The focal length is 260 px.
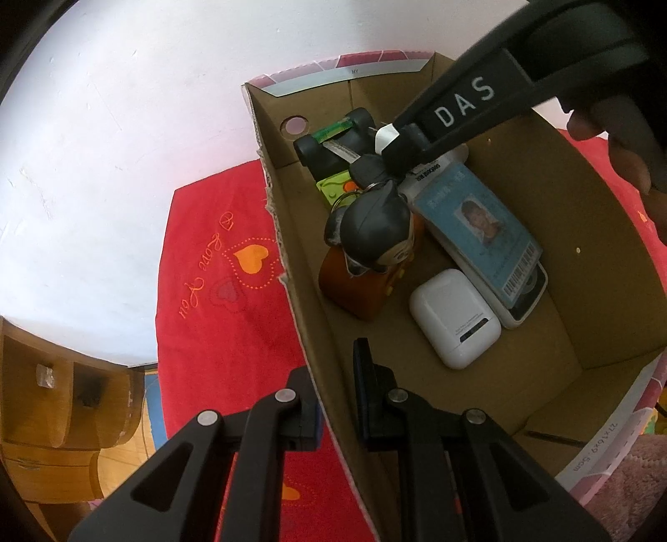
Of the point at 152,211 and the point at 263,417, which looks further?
the point at 152,211

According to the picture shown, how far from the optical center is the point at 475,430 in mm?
58

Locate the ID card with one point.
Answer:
(480, 227)

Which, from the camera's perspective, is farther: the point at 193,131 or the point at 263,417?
the point at 193,131

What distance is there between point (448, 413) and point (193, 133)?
337mm

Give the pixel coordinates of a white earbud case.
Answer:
(455,319)

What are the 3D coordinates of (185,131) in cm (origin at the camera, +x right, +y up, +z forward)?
(-17.3, 17.9, 22.1)

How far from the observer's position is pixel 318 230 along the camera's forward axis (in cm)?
19.1

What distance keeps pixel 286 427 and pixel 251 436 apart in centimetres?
1.3

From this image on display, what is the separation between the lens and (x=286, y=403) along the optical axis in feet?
0.242

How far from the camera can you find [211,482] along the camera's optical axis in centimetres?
4.8

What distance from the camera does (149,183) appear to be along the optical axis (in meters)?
0.261

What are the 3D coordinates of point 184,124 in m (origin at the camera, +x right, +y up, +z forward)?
(-0.172, 0.184, 0.212)

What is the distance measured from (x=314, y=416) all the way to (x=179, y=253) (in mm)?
263

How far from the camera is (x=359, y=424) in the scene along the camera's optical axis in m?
0.071

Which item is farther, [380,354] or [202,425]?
[380,354]

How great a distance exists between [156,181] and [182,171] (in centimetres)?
4.2

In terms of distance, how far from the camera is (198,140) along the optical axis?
0.239 meters

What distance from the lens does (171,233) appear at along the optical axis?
269 mm

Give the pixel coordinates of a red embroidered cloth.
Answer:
[217, 284]

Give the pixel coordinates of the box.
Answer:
(292,267)
